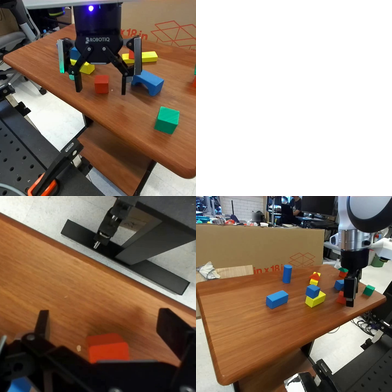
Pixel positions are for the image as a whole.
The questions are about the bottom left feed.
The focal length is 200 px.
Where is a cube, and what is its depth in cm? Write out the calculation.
Pixel: (110, 349)
Opposite edges: (87, 349), (128, 345)
Apparent size = √((128 - 87)² + (349 - 345)²) = 41 px
Physical size ≈ 2.9 cm
Depth = focal length · physical size / apparent size = 200 · 2.9 / 41 = 14.1 cm
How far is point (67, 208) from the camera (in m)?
0.901
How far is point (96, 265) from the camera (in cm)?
17.6
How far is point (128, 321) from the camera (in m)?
0.175
